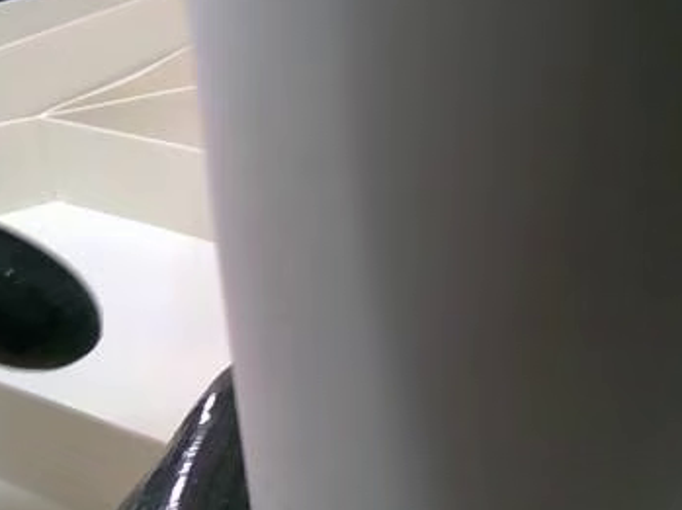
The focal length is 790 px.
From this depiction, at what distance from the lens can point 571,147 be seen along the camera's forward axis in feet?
0.149

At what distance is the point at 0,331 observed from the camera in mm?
121

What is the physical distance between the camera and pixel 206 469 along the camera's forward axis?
2.63 inches

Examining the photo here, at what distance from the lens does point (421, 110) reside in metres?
0.047

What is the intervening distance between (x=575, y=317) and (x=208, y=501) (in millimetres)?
34

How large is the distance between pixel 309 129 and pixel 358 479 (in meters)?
0.026

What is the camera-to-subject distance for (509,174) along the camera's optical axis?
0.154 ft

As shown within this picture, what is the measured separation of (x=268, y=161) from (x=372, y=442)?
22mm

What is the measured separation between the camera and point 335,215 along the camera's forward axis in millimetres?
53

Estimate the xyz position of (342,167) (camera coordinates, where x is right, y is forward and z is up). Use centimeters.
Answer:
(0.0, 5.1, 0.6)

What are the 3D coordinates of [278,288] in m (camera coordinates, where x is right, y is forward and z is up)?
(-0.004, 0.058, -0.002)

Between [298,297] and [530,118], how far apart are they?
0.85 inches

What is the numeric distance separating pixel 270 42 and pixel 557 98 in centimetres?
1.9

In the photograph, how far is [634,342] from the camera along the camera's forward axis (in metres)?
0.049

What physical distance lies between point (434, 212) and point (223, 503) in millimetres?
32

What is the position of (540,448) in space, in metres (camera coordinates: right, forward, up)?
(0.014, 0.054, -0.014)

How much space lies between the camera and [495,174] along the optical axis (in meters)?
0.047

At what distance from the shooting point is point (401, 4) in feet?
0.150
